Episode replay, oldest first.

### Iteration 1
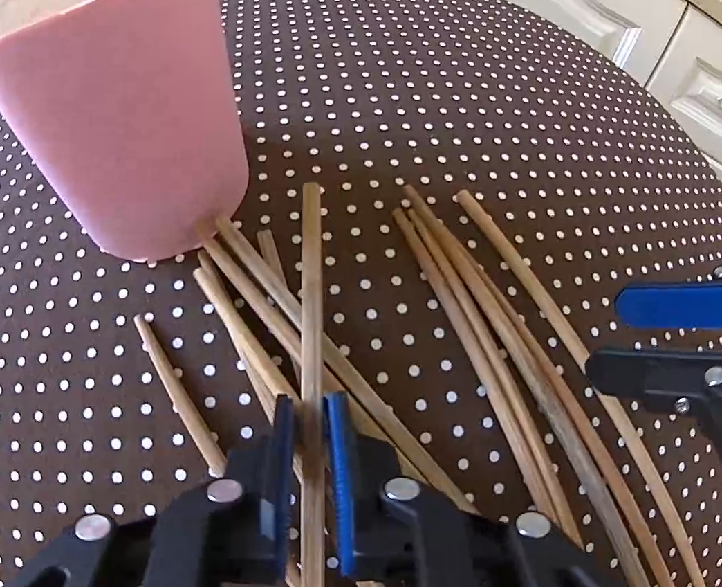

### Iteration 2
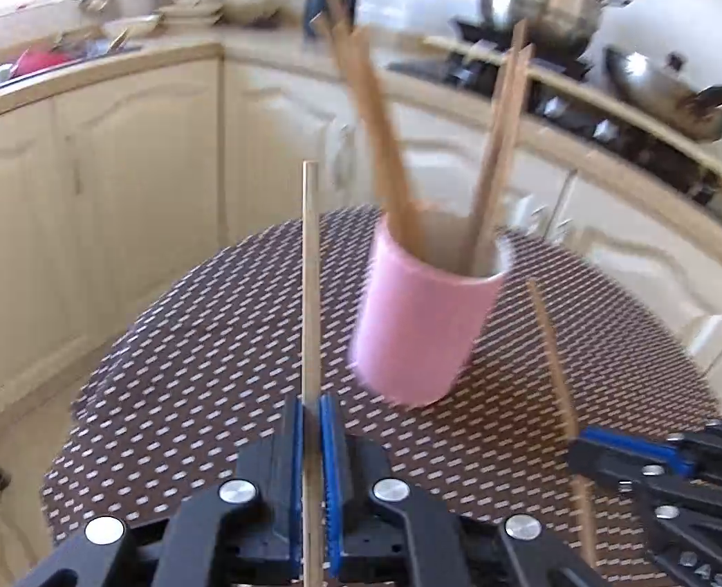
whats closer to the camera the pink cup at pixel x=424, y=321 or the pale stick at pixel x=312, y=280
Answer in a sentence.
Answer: The closer one is the pale stick.
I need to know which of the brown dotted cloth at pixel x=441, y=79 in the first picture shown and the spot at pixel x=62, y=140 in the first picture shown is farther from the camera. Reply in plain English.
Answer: The brown dotted cloth at pixel x=441, y=79 in the first picture shown, by depth.
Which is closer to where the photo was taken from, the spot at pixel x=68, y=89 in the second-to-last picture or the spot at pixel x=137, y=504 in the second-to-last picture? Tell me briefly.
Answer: the spot at pixel x=68, y=89 in the second-to-last picture
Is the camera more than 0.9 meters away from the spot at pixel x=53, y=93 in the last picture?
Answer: nope
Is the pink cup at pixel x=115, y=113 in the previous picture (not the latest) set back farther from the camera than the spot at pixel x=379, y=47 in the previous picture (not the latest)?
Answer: nope
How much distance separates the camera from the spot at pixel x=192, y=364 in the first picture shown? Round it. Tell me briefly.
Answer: Maybe 0.13 meters.
